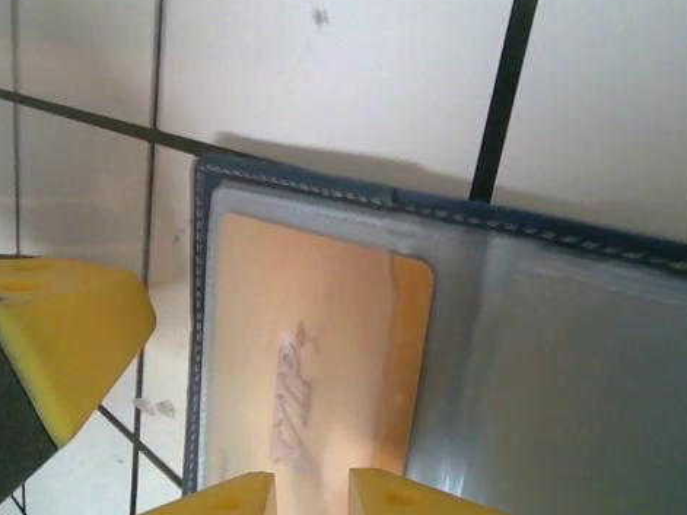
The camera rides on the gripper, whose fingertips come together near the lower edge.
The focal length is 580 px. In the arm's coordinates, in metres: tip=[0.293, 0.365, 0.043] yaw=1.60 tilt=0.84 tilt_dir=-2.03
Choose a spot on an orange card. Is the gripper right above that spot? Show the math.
Orange card: pixel (315, 355)
Going straight down, the gripper lands at: (390, 461)
Gap right in the image ≈ -0.017 m
Gap up in the image ≈ 0.019 m
Image right, in the arm's axes = (cos(yaw), sin(yaw)) = (cos(1.60), sin(1.60)) = (-0.029, 1.000)
Image up, in the arm's axes = (-sin(yaw), cos(yaw)) = (-1.000, -0.029)
Move = gap right × image right + gap up × image up = -0.017 × (-0.029, 1.000) + 0.019 × (-1.000, -0.029) = (-0.019, -0.018) m
Goal = tip + move = (0.293, 0.365) + (-0.019, -0.018) = (0.274, 0.347) m
Distance to move = √((-0.019)² + (-0.018)²) = 0.026 m
Lined up (within 0.02 m)? 0.026 ≥ 0.02, so no
